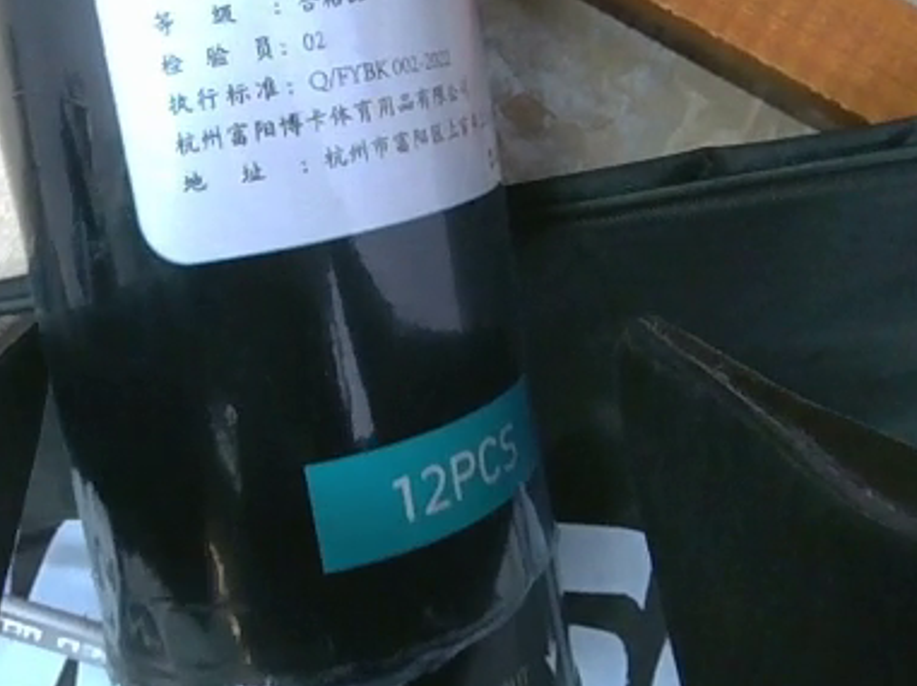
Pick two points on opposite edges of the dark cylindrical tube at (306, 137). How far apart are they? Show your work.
True size ≈ 5.8 cm
Opposite edges: (16, 188), (490, 106)
Size in pixels = √((490 − 16)² + (188 − 106)²) = 481 px
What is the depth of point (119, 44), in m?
0.113
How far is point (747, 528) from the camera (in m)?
0.102
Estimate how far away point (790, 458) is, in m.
0.092
